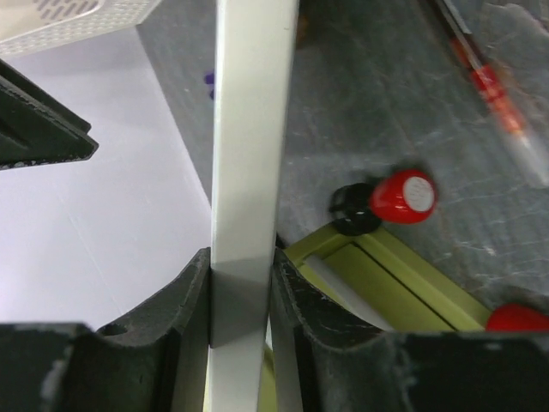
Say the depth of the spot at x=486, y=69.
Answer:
18.9 centimetres.
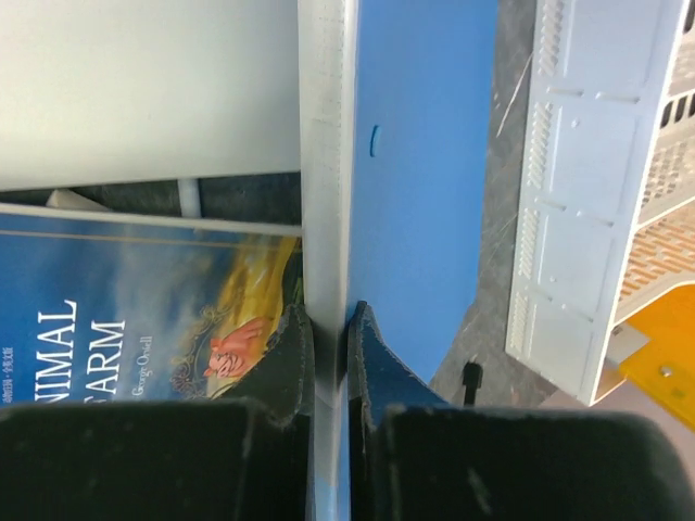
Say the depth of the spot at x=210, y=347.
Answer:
22.8 centimetres.
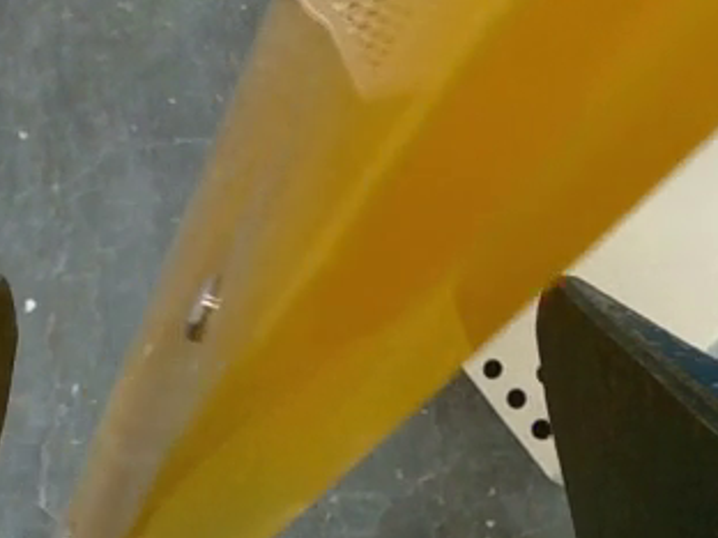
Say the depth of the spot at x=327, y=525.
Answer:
47.1 centimetres.
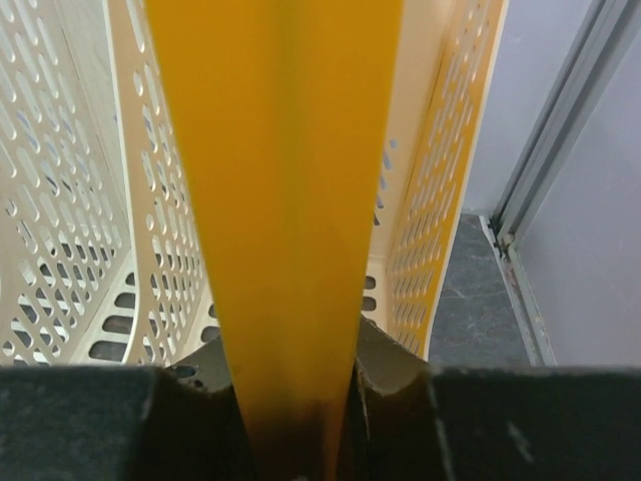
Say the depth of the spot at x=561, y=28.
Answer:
37.1 centimetres.
